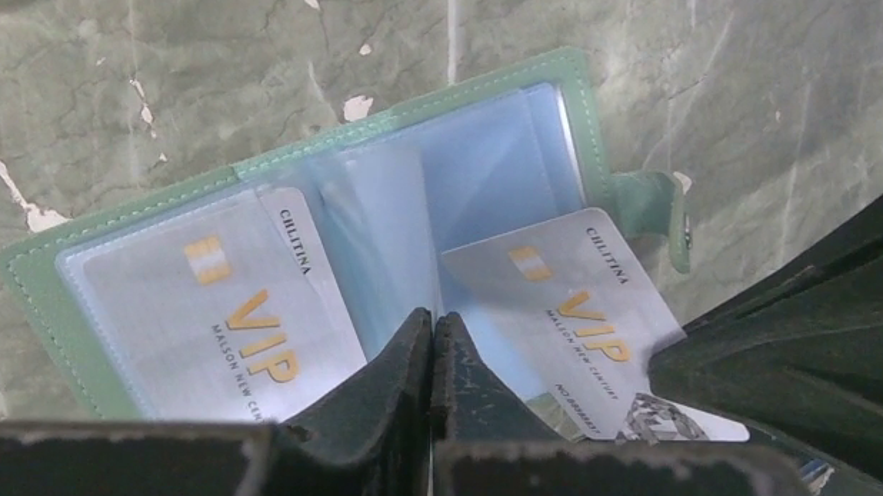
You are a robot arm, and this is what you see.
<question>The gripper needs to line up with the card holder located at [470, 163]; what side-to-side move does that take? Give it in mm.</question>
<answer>Right by 8 mm</answer>
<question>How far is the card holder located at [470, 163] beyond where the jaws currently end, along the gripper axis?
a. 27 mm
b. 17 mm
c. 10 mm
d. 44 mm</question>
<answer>d</answer>
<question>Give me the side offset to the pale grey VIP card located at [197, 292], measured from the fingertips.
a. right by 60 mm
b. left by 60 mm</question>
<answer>b</answer>
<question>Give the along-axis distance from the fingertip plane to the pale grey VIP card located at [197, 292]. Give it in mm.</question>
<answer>7 mm</answer>
